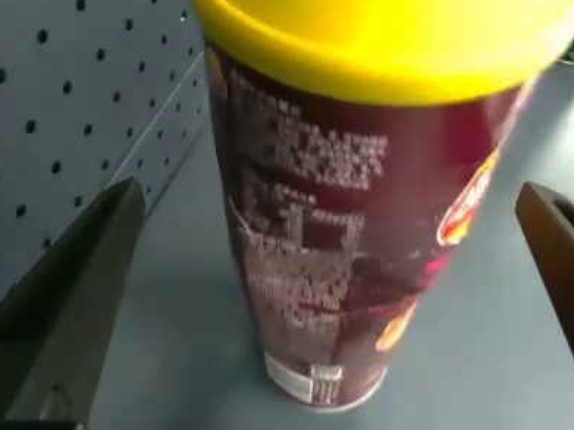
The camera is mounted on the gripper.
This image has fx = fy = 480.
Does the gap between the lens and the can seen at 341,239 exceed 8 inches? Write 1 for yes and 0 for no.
0

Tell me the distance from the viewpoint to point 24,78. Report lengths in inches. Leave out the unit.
7.9

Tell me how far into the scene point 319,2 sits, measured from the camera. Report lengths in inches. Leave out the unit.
2.9

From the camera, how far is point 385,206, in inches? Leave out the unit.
3.8

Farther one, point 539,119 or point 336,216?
point 539,119

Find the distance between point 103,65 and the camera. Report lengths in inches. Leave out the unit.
9.7

